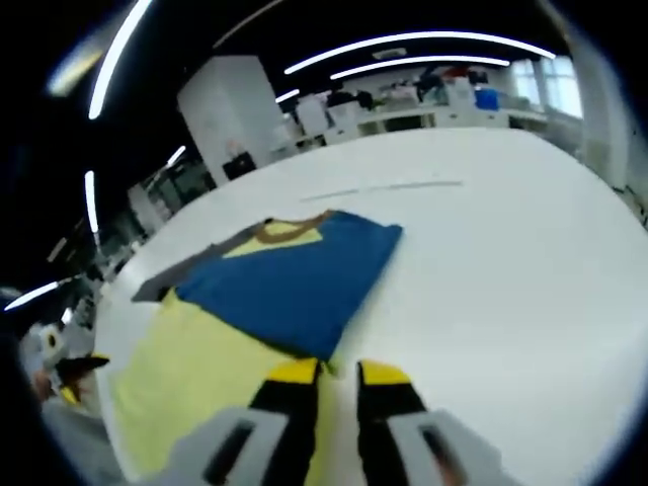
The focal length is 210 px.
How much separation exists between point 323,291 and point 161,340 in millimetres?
249

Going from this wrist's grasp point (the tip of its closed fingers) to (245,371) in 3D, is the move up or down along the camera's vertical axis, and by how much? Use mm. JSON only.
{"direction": "down", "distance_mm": 34}

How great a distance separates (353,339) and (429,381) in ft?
0.204

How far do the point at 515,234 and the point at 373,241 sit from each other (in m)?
0.159

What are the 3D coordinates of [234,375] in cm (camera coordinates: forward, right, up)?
(14.5, -8.3, -9.5)

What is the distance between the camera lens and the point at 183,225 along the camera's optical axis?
78.1 centimetres

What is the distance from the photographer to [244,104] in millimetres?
2055

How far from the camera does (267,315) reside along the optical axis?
183 mm

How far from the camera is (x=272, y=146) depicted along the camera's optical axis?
2552mm

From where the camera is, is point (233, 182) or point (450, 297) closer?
point (450, 297)

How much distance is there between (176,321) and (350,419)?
266mm

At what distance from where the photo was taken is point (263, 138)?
242.7 cm

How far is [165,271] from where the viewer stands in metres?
0.410

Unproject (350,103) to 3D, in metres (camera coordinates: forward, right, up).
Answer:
(1.825, 0.180, 1.700)

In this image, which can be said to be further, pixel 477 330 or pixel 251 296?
pixel 251 296

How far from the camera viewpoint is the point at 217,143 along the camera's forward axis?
2250 mm

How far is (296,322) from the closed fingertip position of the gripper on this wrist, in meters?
0.057

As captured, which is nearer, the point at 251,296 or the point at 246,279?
the point at 251,296

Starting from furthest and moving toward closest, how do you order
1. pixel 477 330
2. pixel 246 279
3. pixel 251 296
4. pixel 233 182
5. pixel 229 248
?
pixel 233 182, pixel 229 248, pixel 246 279, pixel 251 296, pixel 477 330

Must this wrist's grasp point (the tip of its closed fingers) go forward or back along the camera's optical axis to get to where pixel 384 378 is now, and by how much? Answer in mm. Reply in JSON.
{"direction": "back", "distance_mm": 42}

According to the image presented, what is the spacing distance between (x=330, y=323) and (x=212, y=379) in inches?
4.83

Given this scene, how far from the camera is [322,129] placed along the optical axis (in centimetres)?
203.0

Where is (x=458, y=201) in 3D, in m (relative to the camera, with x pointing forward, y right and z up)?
(0.234, 0.161, 0.077)

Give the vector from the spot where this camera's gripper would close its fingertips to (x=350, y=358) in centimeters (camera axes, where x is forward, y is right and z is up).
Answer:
(0.6, 0.0, -1.1)

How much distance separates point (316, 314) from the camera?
166 millimetres

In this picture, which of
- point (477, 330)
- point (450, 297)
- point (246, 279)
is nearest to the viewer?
point (477, 330)

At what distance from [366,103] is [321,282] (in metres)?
5.150
